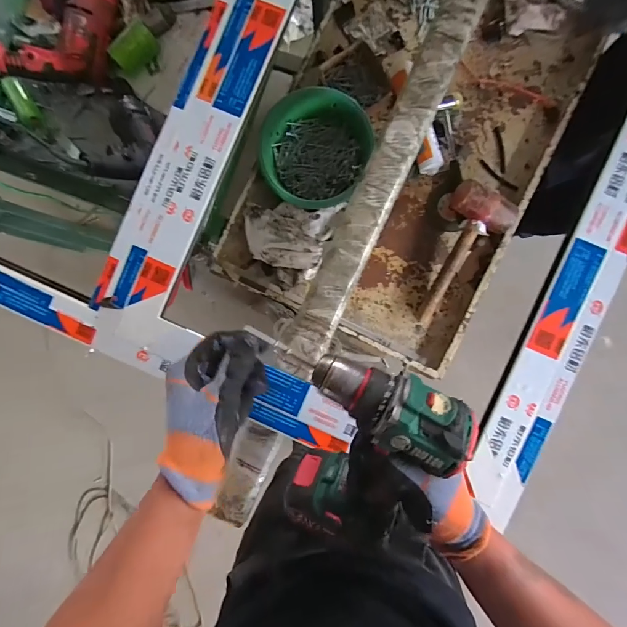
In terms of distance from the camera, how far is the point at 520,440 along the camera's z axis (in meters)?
0.481

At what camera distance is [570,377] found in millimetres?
477

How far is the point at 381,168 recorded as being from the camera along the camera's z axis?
55.1 cm

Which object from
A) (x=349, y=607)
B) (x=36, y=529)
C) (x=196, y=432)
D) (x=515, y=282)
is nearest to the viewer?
(x=196, y=432)

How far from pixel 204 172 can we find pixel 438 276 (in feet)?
1.623

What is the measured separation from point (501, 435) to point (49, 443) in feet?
7.990

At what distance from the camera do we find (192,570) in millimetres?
1454

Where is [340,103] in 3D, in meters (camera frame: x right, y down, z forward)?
(0.054, -0.414, 0.717)

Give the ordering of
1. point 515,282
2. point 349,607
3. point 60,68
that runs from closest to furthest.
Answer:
point 349,607 < point 60,68 < point 515,282

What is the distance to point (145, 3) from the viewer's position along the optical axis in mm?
696

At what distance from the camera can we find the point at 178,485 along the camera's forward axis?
0.279m

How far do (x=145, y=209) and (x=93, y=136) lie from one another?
379mm

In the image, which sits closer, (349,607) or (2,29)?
(349,607)

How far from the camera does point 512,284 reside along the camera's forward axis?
1.148m

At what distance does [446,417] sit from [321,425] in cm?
24.8

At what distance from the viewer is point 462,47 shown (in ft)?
1.786

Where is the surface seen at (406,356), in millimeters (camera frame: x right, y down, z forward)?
(195, 91, 760)

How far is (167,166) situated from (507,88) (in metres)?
0.719

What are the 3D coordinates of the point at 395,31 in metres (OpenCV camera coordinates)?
(0.175, -0.604, 0.780)

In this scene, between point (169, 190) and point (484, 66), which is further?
point (484, 66)

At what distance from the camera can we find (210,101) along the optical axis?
49.3 centimetres

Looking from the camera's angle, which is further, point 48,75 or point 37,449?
point 37,449

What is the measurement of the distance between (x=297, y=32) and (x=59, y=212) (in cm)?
109.0
